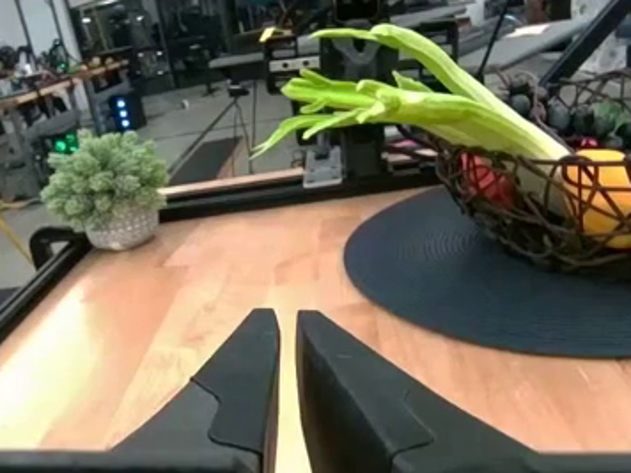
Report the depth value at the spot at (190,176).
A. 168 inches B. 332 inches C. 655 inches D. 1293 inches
A
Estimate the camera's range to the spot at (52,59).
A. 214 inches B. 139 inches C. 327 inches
A
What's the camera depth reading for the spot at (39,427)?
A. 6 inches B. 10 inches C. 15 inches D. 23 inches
C
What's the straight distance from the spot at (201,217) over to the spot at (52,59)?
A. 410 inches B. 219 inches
B
